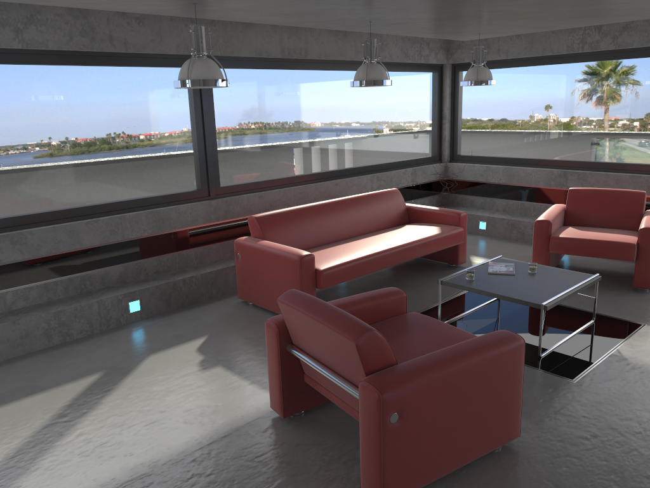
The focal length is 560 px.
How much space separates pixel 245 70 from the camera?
20.6 ft

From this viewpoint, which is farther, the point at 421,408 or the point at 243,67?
the point at 243,67

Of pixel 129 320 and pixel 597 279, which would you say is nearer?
pixel 597 279

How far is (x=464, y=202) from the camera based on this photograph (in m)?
8.75

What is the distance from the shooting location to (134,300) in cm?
528

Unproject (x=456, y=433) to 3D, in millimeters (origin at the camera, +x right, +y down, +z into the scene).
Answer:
(675, 968, 2887)

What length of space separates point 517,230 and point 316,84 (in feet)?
11.1

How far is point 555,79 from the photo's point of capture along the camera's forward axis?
7.56 meters

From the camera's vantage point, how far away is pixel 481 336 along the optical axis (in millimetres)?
3089

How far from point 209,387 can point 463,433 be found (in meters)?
1.90

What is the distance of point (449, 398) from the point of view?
281 centimetres

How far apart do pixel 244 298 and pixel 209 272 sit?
0.49 m

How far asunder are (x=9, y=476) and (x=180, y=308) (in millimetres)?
2614

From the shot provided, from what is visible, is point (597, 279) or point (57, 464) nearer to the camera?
point (57, 464)

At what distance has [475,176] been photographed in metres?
8.52

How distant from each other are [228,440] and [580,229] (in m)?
4.58

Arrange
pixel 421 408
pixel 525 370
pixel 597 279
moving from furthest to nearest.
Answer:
pixel 597 279 > pixel 525 370 > pixel 421 408

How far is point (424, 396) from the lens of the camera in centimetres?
270

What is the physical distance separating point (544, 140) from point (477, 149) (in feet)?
3.52

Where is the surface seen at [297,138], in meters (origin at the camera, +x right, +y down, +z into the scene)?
(-0.34, -1.29, 6.93)

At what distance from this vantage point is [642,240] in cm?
552

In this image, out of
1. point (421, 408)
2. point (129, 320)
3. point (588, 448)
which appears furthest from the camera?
point (129, 320)

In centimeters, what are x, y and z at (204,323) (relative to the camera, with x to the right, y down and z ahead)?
(-112, 74, 521)
